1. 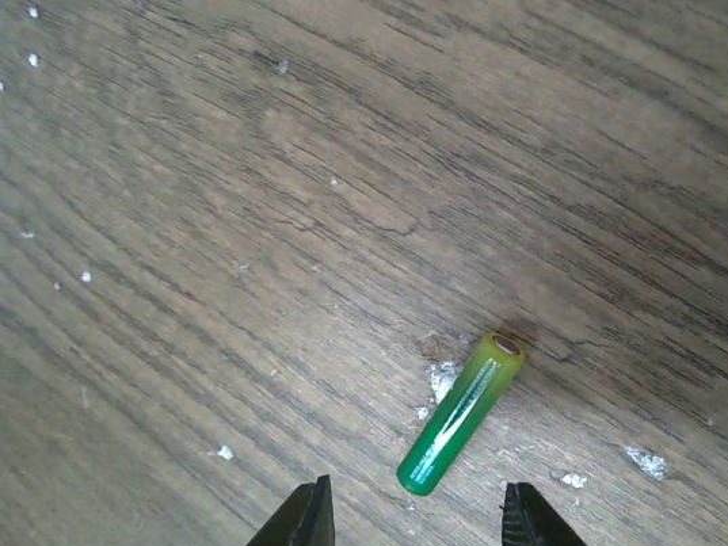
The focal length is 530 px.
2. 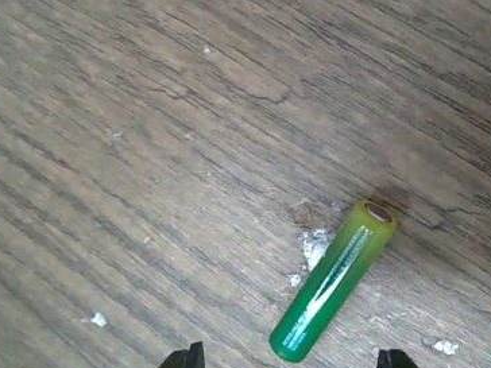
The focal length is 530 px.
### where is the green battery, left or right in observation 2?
Right

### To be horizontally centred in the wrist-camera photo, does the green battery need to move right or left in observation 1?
Left

